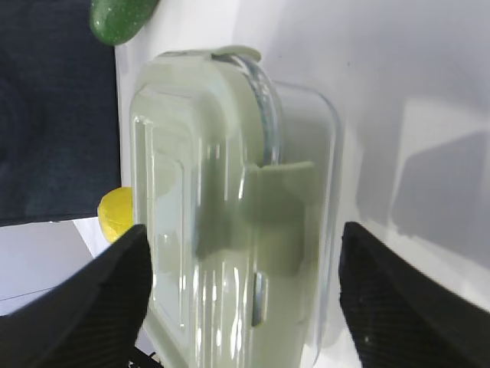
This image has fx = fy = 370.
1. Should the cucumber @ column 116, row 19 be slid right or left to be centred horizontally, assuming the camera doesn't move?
Right
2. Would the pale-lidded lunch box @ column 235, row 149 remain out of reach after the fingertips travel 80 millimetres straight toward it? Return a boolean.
False
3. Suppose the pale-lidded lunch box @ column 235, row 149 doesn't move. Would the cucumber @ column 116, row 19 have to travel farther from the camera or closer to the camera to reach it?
Closer
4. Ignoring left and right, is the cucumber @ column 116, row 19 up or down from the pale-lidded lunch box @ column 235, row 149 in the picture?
Up
